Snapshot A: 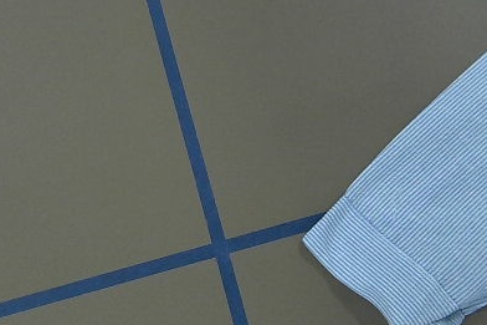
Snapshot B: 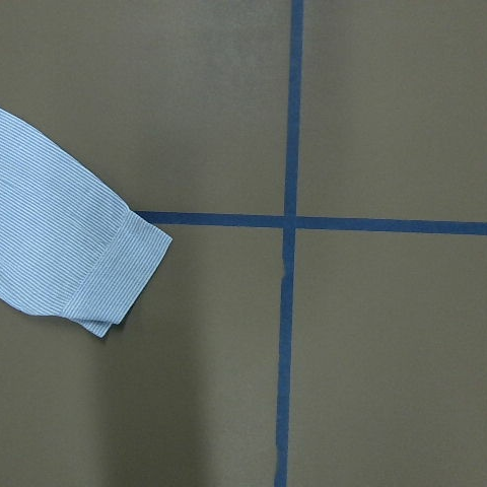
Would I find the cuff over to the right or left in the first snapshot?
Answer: right
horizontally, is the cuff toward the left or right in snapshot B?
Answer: left
